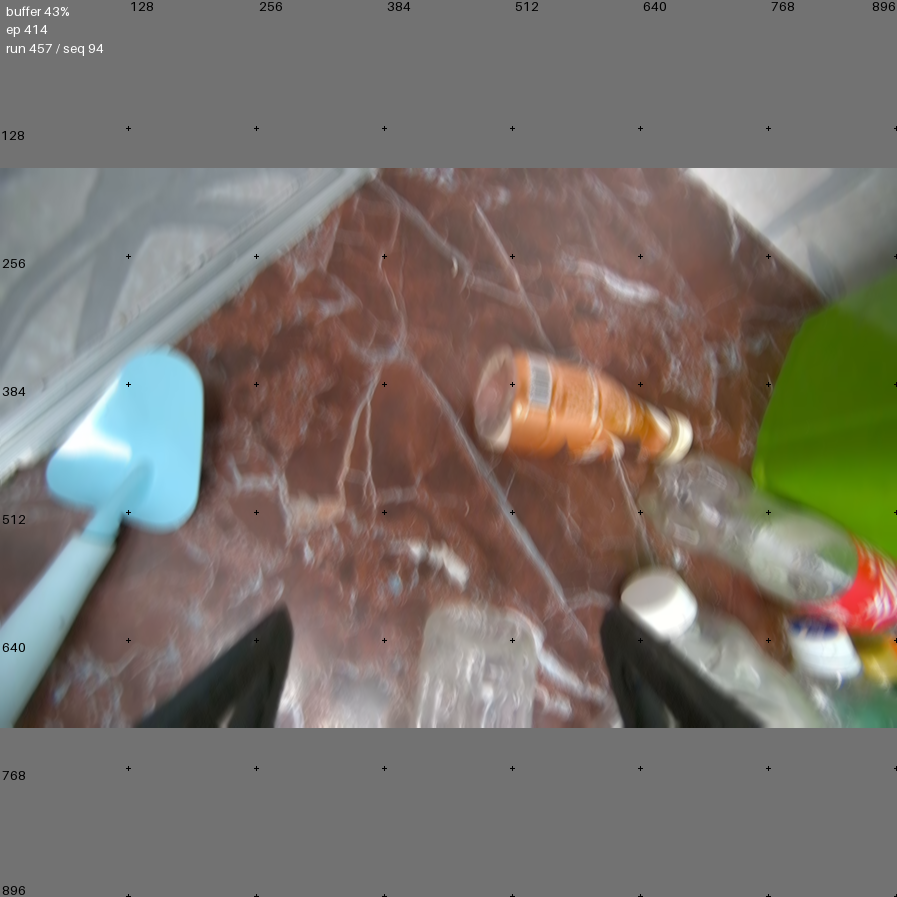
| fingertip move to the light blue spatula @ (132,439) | Left: 0.175 metres, up: 0.012 metres, forward: 0.100 metres. |
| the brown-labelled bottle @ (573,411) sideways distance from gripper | Right: 0.076 metres. |
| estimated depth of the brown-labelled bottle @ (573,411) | 0.184 metres. |
